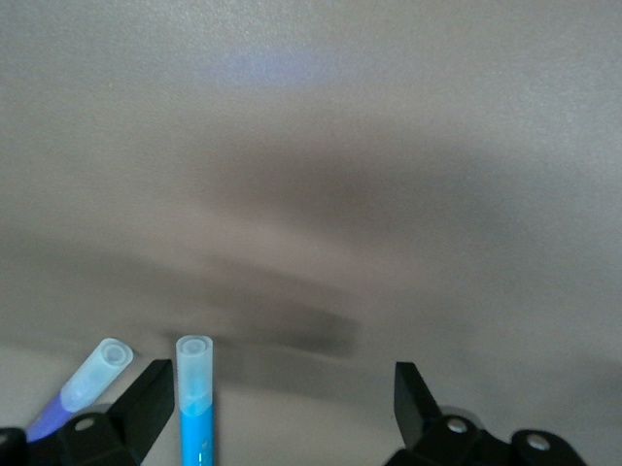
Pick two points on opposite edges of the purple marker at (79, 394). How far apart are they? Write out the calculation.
Real span: about 1.5 cm
Edges: (66, 382), (91, 404)
Apparent span = sqrt((91 - 66)^2 + (404 - 382)^2) = 33 px
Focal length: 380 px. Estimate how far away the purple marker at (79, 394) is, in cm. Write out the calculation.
Distance from the camera = focal length * real span / apparent span = 380 * 1.5 / 33 = 17.3 cm
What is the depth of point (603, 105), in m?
0.133
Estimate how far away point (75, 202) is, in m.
0.145
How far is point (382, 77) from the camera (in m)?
0.129
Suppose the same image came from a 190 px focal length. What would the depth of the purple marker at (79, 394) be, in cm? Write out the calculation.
Distance from the camera = focal length * real span / apparent span = 190 * 1.5 / 33 = 8.6 cm
